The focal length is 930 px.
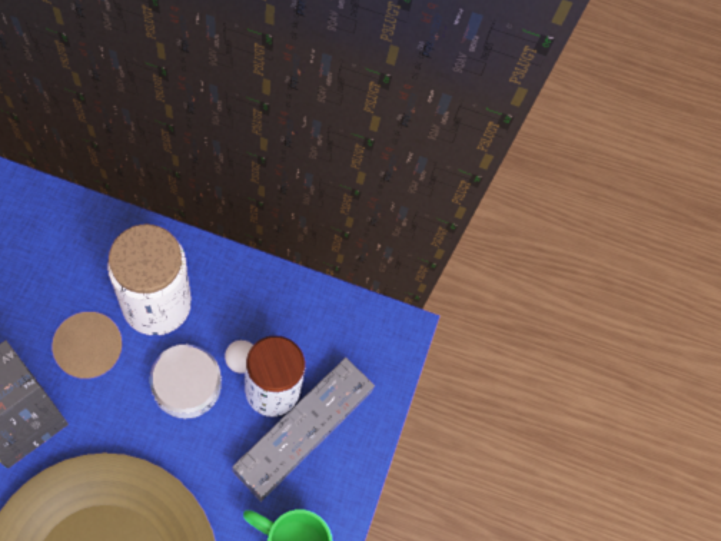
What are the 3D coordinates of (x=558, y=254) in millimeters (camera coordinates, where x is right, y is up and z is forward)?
(439, 36, 2144)

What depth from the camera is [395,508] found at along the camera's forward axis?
1886 mm

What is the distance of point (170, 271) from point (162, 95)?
1.473 feet

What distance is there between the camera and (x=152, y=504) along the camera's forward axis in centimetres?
106.1

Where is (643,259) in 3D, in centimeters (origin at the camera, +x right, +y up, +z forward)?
(62.7, 2.3, 216.3)

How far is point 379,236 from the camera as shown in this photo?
1560 mm

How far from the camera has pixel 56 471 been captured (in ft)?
3.440

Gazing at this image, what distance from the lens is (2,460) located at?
102.3 centimetres

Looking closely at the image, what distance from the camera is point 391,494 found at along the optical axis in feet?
6.218

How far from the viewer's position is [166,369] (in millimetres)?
1096

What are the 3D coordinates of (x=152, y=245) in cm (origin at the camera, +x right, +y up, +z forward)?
(-23.2, 2.8, 102.7)

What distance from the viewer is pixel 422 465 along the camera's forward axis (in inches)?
75.80

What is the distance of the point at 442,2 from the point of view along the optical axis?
1.012 metres

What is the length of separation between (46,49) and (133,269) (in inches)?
20.72
